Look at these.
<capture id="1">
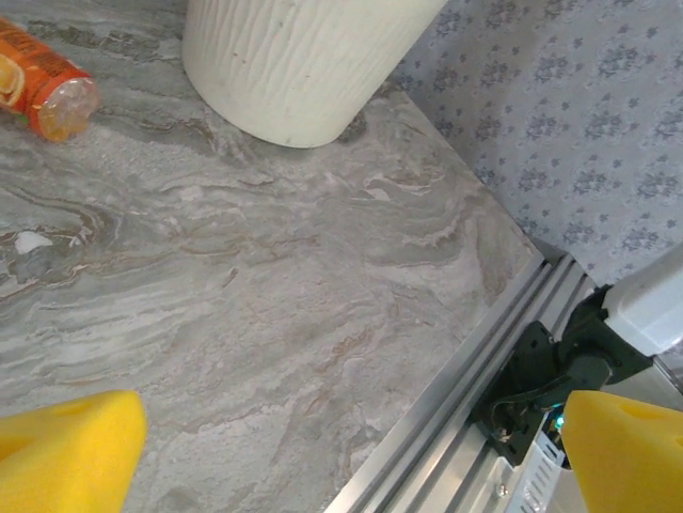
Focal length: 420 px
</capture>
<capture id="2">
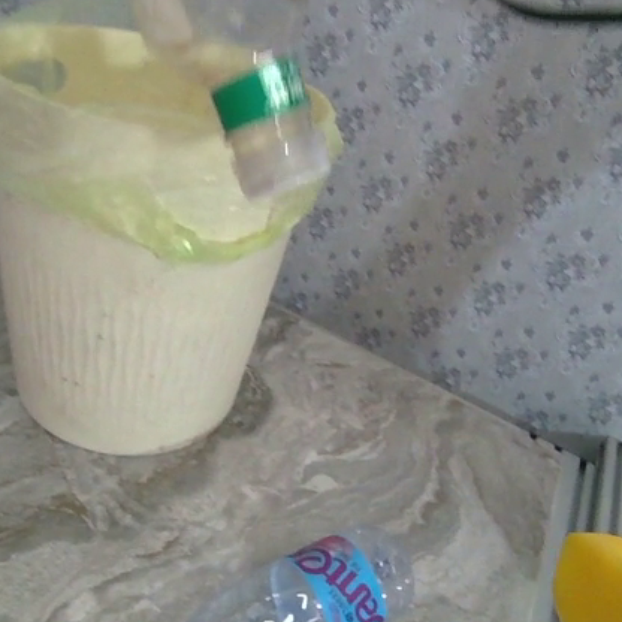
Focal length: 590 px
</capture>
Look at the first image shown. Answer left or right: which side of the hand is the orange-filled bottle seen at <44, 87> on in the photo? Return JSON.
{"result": "left"}
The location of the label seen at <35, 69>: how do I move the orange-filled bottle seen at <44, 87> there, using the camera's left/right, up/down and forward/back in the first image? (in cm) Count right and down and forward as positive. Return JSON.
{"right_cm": -0.6, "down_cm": -1.3, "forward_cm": -0.1}
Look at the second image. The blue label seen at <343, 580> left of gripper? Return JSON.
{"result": false}
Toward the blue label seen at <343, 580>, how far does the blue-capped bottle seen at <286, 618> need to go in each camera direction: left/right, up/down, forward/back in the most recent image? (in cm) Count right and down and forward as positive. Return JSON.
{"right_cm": 3.7, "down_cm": -3.0, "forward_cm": -1.2}
